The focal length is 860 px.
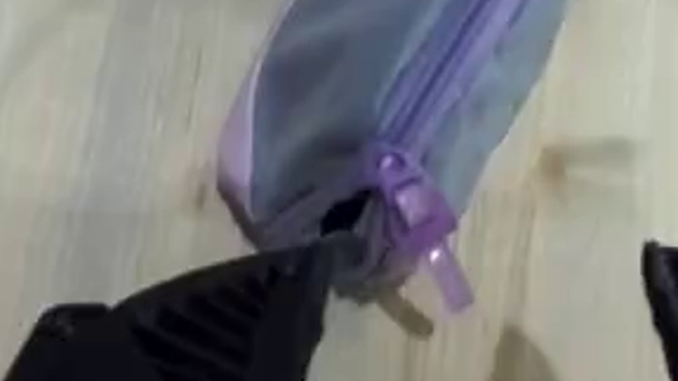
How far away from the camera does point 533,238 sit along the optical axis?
0.320 meters

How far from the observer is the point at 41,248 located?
0.974 feet

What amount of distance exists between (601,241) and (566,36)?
8.4 centimetres

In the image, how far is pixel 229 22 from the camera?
319 mm

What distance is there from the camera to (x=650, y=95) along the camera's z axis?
33.8 centimetres

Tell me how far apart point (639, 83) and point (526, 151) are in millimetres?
59

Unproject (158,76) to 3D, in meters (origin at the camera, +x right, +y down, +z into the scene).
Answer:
(-0.061, -0.040, 0.312)

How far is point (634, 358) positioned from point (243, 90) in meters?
0.175

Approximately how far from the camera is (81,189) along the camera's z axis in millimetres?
302

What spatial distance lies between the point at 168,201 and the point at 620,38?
18.7 centimetres

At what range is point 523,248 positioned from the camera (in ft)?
1.045

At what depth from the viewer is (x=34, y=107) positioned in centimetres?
30.5

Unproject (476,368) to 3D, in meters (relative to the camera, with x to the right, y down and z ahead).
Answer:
(0.050, 0.064, 0.308)

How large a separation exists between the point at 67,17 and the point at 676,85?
0.763 feet

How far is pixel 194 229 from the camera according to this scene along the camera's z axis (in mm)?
304

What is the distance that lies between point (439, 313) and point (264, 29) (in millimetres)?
121

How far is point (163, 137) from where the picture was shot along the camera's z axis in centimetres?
30.9

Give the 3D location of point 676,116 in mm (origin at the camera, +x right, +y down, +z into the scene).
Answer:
(139, -31, 338)
